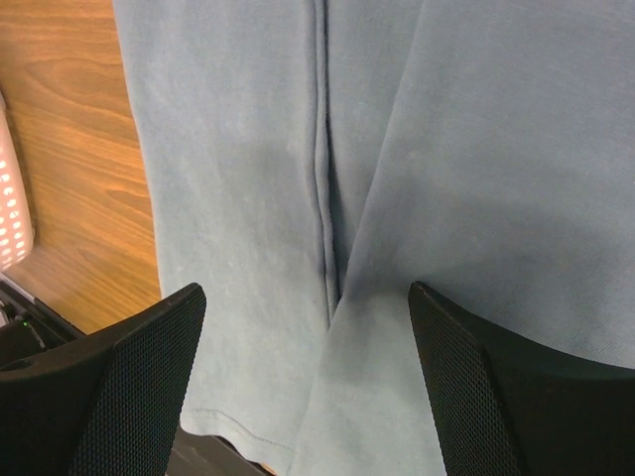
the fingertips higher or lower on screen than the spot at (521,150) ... lower
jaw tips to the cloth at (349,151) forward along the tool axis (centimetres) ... 3.7
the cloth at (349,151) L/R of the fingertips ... right
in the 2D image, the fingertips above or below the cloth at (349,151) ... below
